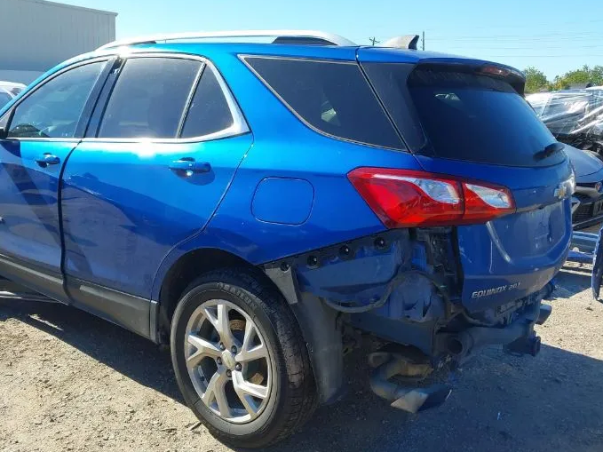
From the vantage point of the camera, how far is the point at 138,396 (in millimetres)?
3190

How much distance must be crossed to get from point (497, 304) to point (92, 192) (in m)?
2.10

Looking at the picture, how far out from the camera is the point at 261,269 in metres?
2.53

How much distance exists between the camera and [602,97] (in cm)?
1000

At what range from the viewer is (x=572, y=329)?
14.2 feet

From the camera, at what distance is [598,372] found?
367cm

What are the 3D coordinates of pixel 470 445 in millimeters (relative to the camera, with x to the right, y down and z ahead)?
(820, 1067, 2872)

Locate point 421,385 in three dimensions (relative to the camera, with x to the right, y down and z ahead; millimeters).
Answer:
(503, 672, 2466)

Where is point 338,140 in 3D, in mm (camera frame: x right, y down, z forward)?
(153, -351, 2368)

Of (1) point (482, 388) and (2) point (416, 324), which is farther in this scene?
(1) point (482, 388)

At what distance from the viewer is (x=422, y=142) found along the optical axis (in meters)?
2.26

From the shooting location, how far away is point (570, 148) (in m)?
7.13

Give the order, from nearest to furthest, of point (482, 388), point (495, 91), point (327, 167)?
point (327, 167), point (495, 91), point (482, 388)

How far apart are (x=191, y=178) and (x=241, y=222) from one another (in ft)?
1.24

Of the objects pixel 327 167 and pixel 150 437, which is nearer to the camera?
pixel 327 167

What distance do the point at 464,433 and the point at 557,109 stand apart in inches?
346

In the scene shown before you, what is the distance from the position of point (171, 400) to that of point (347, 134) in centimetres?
180

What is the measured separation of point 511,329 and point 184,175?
1673 mm

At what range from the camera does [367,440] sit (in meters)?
2.89

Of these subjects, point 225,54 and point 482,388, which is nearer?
point 225,54

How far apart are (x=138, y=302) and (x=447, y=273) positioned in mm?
1603

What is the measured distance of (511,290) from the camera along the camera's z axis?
2.46 meters

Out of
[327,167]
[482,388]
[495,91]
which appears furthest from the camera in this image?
[482,388]
